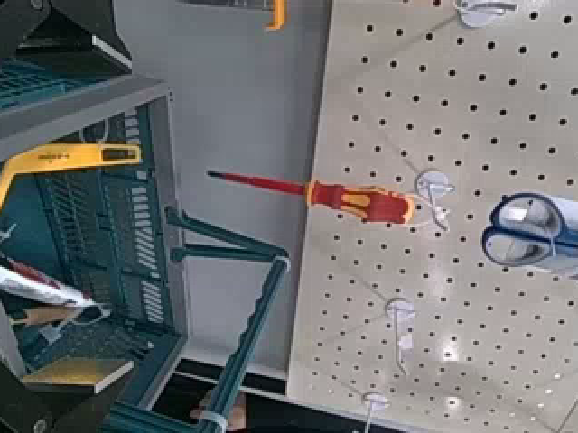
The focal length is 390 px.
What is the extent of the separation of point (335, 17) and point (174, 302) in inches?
13.52

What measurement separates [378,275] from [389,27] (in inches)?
11.02

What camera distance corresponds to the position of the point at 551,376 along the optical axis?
484 millimetres

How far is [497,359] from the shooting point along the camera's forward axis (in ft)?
1.62

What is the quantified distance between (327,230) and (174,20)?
29.1 cm

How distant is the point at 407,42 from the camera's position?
1.219ft

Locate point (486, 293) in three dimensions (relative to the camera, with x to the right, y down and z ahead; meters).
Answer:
(0.241, 0.094, 0.457)

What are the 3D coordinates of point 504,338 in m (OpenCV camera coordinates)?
(0.276, 0.157, 0.477)

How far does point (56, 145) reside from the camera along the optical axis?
1.083 feet

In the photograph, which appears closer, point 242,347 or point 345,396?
point 242,347

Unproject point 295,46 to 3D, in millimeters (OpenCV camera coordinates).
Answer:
(7, -183, 420)

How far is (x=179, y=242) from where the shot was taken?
1.322 feet

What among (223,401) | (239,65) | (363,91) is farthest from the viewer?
(239,65)

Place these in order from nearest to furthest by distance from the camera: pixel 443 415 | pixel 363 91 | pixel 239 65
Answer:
1. pixel 363 91
2. pixel 239 65
3. pixel 443 415

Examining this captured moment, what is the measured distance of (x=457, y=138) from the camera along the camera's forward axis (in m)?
0.39

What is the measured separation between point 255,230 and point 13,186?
0.26 m

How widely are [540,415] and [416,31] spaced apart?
0.54 meters

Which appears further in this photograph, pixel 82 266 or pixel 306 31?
pixel 82 266

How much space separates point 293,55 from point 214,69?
0.09m

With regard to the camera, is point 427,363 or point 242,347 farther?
point 427,363

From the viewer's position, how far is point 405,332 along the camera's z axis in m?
0.51

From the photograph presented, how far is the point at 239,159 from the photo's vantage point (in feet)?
1.62

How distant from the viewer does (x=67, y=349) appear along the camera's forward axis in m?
0.44
